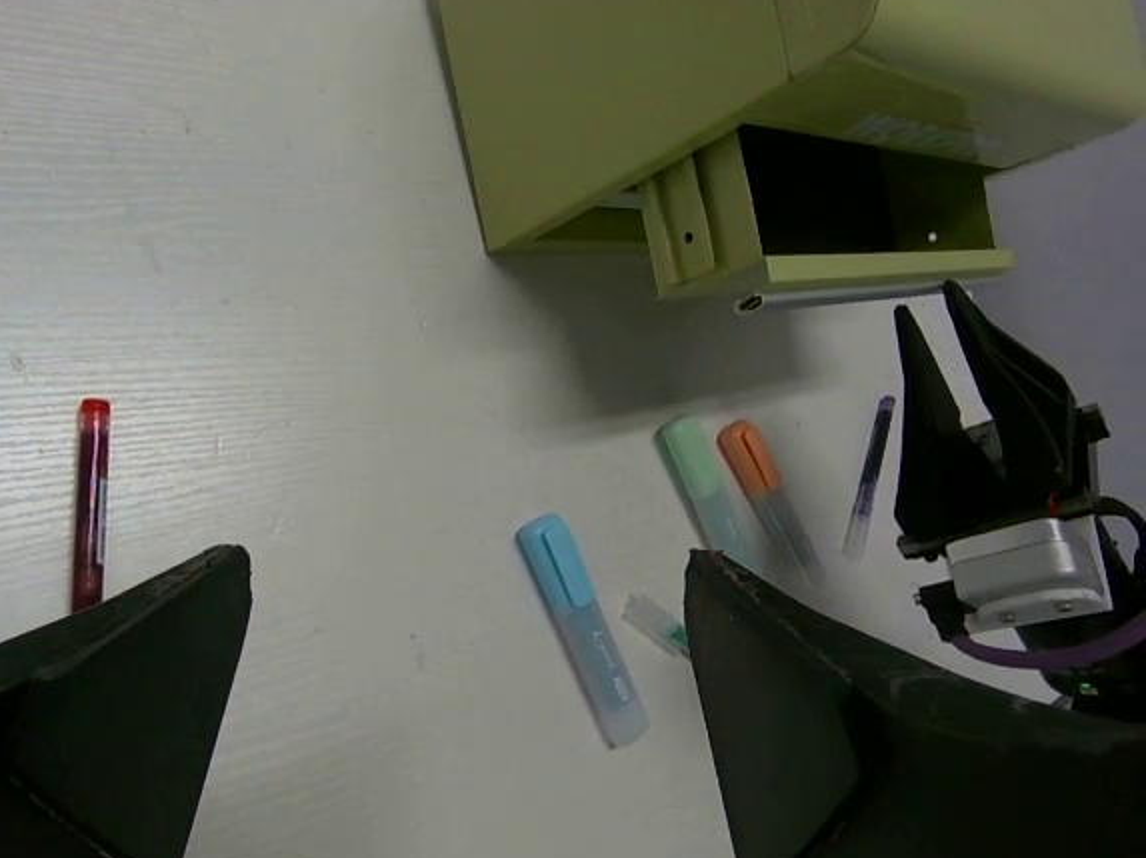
Query: What is the real-world size of the blue marker @ (581, 627) at its longest?
Result: about 121 millimetres
Query: Not the length, the width: how wide is the blue marker @ (581, 627)?
Result: about 24 millimetres
Query: What distance is the green marker @ (707, 491) from the camera at?
Result: about 437 millimetres
